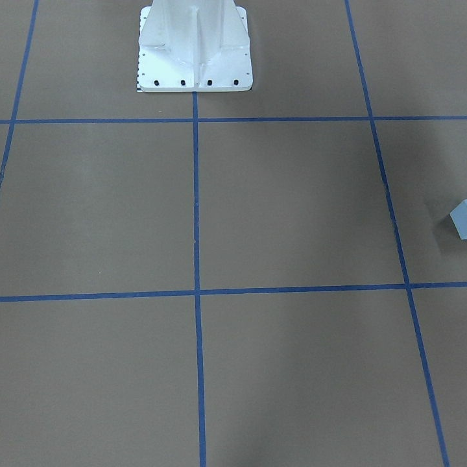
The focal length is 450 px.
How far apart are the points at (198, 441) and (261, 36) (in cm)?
92.7
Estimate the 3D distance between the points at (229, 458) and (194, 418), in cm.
8.5
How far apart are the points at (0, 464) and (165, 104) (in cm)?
75.5
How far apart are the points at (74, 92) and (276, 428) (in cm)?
81.9
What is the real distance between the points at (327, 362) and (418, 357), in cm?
16.8
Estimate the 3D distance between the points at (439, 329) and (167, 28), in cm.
83.4
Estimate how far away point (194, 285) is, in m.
0.840
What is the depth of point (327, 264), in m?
0.870
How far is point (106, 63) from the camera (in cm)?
105.9
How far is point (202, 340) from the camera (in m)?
0.803
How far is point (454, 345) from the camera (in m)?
0.815
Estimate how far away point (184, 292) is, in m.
0.835
